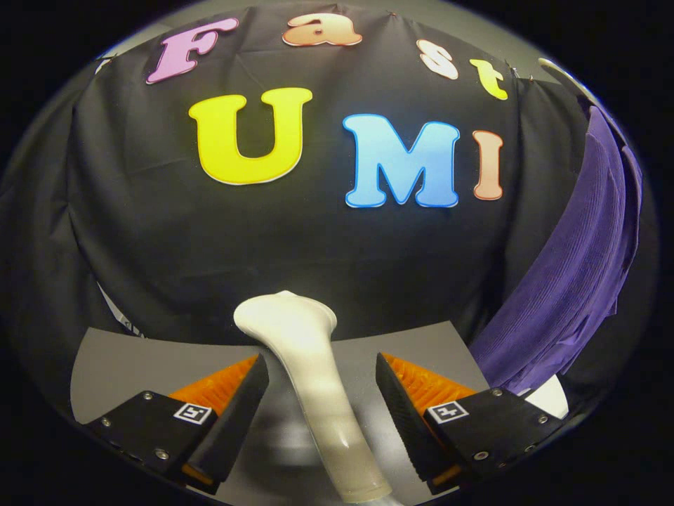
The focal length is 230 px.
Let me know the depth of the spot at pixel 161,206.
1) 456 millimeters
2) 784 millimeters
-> 1
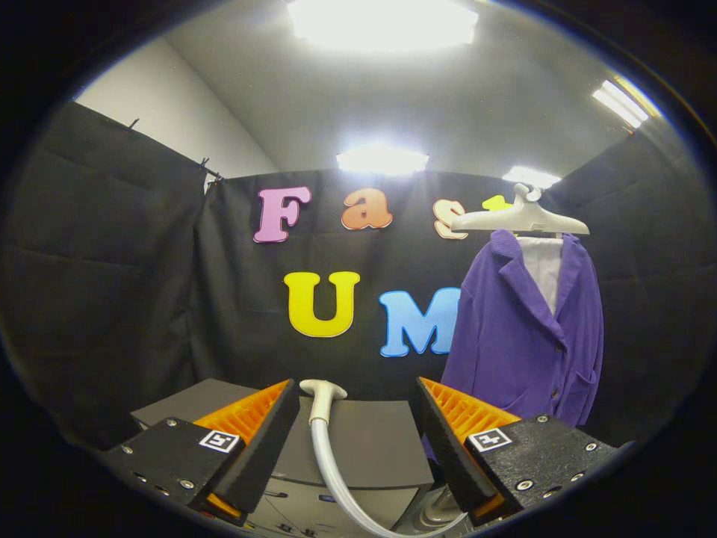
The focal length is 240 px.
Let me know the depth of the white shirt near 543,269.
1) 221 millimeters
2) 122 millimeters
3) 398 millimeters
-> 3
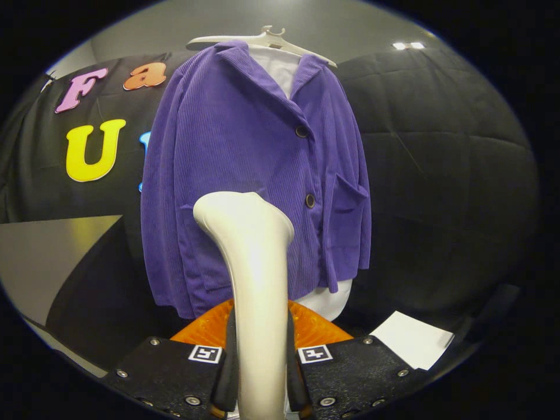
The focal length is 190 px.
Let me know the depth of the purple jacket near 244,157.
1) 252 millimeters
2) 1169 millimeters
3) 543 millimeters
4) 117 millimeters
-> 1
